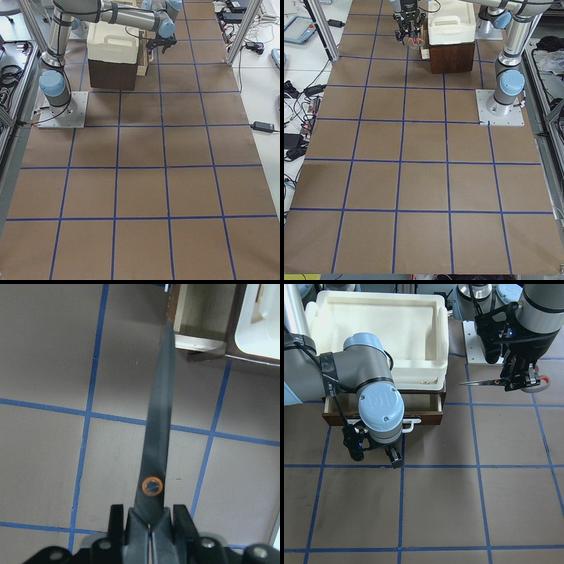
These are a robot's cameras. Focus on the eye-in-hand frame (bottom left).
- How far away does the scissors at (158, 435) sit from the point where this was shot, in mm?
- 139 millimetres.
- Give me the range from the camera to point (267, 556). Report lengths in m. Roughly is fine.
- 0.10 metres.
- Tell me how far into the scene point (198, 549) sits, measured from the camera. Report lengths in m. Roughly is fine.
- 0.11 metres.
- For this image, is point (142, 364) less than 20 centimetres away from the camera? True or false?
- False.
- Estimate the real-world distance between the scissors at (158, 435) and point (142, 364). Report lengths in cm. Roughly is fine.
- 36 centimetres.
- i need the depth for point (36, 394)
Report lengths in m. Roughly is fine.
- 0.47 metres.
